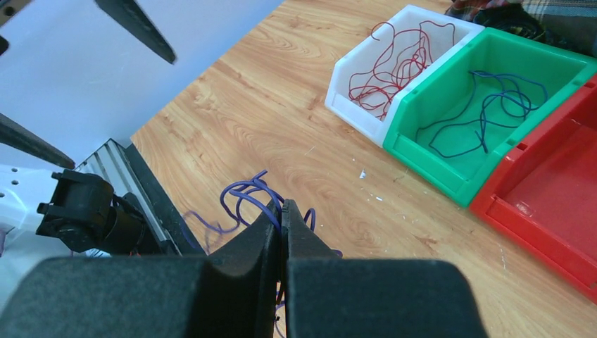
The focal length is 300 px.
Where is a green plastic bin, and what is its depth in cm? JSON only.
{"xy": [498, 53], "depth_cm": 35.4}
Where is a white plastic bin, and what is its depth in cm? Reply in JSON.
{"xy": [357, 61], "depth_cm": 42.6}
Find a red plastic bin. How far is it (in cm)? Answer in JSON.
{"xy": [536, 200], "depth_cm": 31.0}
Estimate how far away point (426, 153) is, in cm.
33.6
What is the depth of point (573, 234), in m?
0.285
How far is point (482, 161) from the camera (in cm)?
34.9
